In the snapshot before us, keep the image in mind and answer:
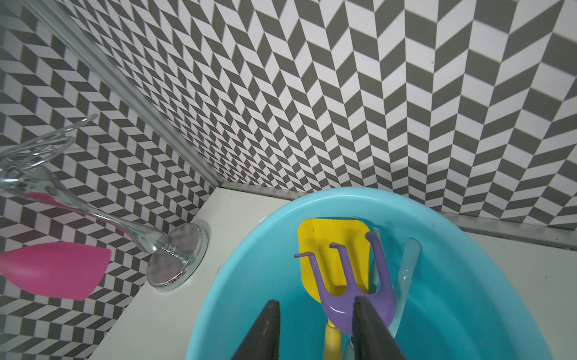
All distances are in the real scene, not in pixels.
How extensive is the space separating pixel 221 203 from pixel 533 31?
569 mm

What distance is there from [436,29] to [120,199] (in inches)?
24.35

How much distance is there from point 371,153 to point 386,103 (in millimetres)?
76

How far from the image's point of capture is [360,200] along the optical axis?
0.18 m

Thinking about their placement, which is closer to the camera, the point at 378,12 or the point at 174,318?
the point at 378,12

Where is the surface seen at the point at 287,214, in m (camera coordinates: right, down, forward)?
(0.000, 0.032, 0.200)

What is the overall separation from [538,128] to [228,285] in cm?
31.2

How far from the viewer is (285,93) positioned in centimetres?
28.4

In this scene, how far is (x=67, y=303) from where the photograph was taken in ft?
1.41

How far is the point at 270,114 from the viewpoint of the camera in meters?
0.33

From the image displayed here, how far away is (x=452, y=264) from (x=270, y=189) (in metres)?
0.41

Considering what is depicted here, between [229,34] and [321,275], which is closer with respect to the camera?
[321,275]

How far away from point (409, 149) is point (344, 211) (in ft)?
0.46

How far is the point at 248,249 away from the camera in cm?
19.2

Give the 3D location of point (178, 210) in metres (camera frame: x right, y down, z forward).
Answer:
(-0.305, 0.082, 0.587)

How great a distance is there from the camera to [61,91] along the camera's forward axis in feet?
1.34

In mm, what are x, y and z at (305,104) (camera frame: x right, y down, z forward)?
(24, -95, 282)

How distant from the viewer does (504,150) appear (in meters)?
0.21

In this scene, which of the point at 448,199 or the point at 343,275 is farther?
the point at 448,199

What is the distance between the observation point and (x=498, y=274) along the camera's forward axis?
0.350ft

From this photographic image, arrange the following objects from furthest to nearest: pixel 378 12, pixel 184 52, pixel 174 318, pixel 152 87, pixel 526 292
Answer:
pixel 152 87 > pixel 174 318 > pixel 184 52 > pixel 526 292 > pixel 378 12

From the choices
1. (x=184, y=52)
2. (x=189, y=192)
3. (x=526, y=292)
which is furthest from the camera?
(x=189, y=192)

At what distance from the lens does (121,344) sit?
412 millimetres
